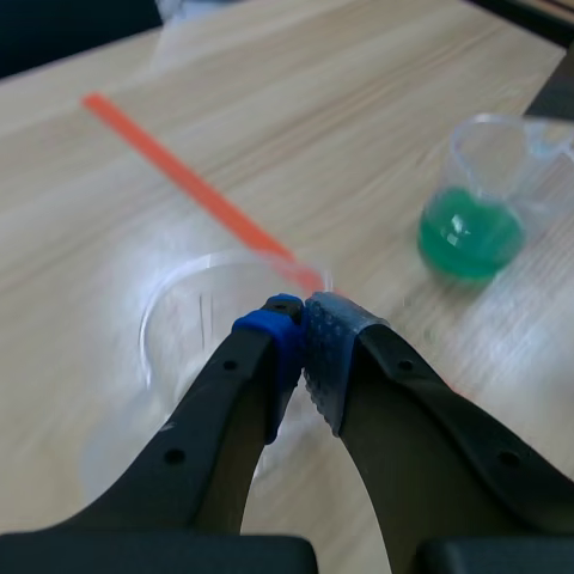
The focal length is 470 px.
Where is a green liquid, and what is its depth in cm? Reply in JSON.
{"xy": [471, 236], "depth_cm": 32.4}
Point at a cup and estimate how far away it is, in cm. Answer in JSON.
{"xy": [514, 176], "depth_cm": 35.9}
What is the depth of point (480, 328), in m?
0.333
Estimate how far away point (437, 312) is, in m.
0.336
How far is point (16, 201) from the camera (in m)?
0.350
